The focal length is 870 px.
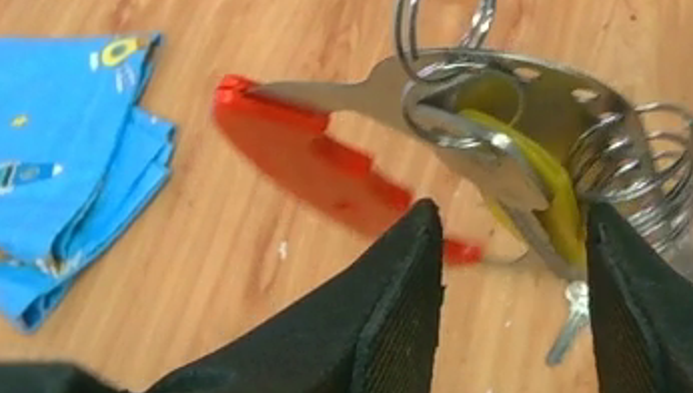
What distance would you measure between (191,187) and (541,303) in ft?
0.786

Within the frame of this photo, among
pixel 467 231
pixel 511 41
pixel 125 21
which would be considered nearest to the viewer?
pixel 467 231

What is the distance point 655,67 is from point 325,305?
418 mm

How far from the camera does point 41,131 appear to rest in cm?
62.0

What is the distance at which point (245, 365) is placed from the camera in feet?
0.275

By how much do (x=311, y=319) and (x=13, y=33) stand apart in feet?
2.212

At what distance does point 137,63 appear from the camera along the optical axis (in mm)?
619

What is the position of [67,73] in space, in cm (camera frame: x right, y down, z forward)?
(-19.1, -8.8, 64.3)

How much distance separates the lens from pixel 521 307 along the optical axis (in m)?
0.445

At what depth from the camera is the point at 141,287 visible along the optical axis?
0.550 metres

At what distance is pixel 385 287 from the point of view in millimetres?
105

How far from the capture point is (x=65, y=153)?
0.603 metres

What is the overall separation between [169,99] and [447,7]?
0.654 feet

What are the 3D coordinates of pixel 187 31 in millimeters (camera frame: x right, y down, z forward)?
(-110, -118, 635)

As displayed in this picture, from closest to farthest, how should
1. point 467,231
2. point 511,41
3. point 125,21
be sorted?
point 467,231 < point 511,41 < point 125,21

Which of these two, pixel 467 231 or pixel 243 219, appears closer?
pixel 467 231

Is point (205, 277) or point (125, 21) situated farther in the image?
point (125, 21)

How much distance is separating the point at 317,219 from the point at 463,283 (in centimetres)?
10.1

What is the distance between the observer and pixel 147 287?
1.798 feet

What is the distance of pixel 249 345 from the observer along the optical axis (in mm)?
91

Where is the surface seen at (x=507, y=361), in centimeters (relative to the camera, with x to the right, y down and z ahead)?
(8.2, 8.2, 43.7)
